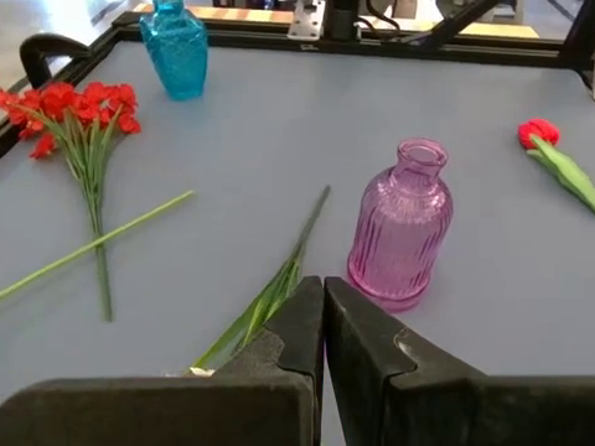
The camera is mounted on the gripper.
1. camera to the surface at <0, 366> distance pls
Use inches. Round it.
about 11 in
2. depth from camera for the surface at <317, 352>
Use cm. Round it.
about 7 cm
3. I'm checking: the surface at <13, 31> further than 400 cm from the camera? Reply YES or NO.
NO
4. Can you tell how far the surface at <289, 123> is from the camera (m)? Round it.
about 0.50 m
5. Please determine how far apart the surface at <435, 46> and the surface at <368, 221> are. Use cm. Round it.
about 49 cm
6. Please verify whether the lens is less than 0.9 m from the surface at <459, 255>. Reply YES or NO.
YES
